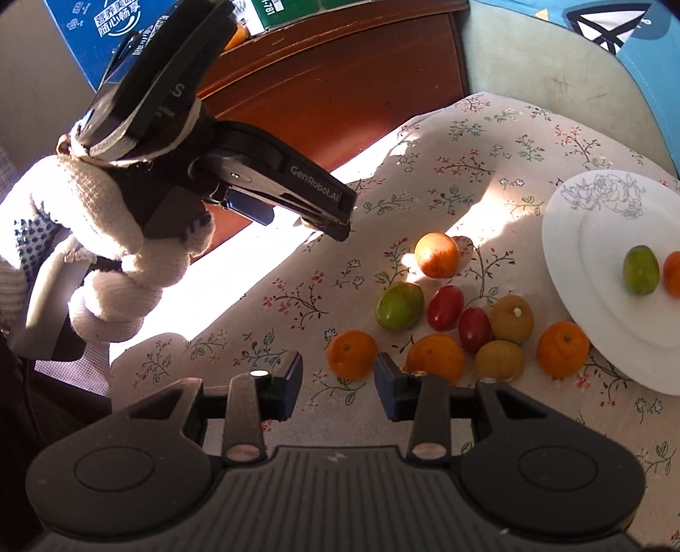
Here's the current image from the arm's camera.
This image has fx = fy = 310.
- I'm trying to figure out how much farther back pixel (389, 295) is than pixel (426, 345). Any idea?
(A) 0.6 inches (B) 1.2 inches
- B
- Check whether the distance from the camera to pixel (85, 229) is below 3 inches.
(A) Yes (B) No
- B
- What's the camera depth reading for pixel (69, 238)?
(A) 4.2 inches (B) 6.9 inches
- A
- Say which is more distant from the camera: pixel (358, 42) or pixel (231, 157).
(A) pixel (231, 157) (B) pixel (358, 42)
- B
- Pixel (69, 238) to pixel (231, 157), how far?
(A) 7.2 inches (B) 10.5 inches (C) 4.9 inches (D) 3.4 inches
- D
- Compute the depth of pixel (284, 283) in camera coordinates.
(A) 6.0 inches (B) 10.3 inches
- B
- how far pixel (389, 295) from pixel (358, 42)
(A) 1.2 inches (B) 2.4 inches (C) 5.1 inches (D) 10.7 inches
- D
